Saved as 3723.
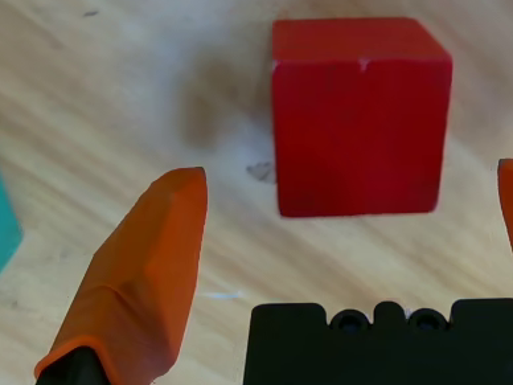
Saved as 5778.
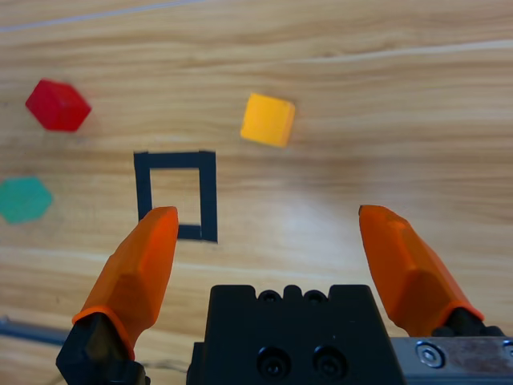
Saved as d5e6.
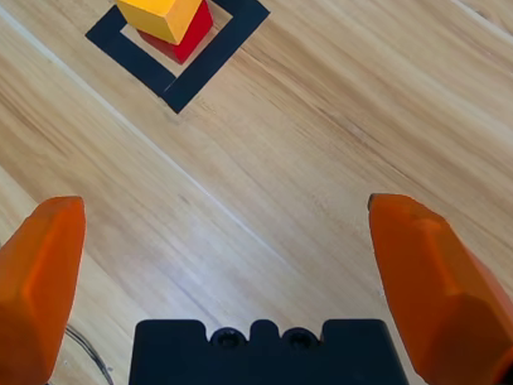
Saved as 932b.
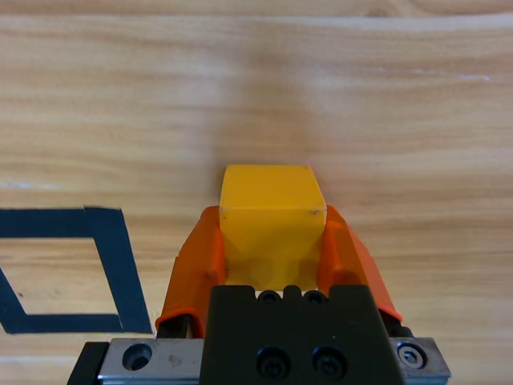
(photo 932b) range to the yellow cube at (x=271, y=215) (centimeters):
11.9
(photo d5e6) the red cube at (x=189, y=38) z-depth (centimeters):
34.4
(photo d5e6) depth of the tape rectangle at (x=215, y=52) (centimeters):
36.4
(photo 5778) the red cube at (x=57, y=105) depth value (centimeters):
33.4
